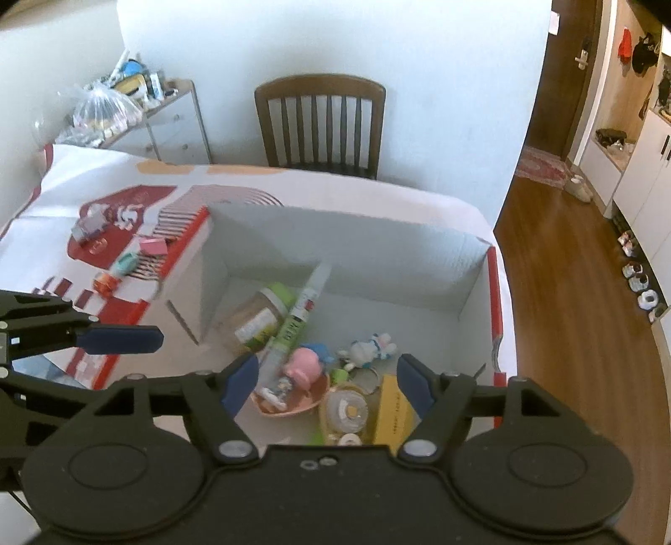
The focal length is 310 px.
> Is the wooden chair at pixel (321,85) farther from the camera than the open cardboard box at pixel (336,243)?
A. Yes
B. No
A
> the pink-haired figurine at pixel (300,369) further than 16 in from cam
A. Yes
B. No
B
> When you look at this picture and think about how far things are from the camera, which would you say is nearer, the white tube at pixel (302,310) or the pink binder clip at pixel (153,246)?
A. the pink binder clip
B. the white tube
B
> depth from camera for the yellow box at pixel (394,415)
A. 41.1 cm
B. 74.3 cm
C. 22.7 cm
C
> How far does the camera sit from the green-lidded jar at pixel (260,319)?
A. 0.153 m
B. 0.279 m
B
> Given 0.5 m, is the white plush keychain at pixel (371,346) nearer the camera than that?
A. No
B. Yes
B
